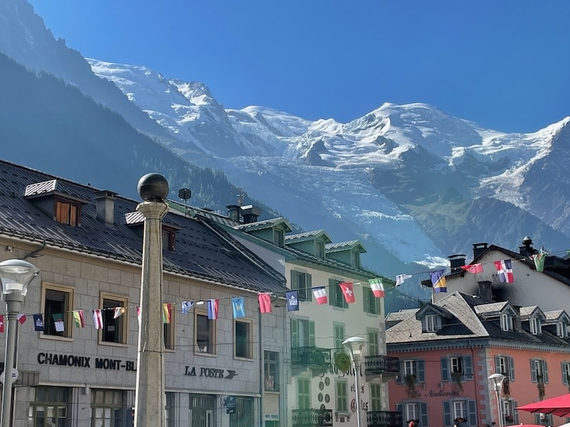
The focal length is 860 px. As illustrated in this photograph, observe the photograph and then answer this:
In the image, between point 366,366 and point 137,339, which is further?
point 366,366

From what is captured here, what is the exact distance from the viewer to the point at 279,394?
38.2 metres

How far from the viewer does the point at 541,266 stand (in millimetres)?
27737

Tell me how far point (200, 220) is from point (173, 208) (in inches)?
113

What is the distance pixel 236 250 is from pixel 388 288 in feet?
43.5

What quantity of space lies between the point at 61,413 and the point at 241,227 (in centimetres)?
1886

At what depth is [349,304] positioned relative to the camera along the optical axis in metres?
47.2

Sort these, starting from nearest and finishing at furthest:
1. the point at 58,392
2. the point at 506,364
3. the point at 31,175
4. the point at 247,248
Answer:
the point at 58,392 → the point at 31,175 → the point at 247,248 → the point at 506,364

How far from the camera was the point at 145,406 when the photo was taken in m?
13.4

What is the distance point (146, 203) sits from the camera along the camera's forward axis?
1438 centimetres

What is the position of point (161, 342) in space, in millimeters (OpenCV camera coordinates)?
(-2007, 2096, 13930)

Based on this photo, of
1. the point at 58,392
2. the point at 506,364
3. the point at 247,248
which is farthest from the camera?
the point at 506,364

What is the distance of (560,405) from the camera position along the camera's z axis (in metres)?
20.7

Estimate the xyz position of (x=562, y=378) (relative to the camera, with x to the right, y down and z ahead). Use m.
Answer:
(18.50, 11.01, 57.20)

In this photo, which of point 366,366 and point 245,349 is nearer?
point 245,349

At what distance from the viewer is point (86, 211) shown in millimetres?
31819

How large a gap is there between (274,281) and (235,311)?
1130 centimetres

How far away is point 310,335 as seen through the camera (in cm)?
4292

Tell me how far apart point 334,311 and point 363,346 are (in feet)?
64.1

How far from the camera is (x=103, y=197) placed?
32616 mm

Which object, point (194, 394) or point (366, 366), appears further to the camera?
point (366, 366)

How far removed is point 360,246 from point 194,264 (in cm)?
1726

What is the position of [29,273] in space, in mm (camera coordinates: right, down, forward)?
(-4141, 979, 13932)
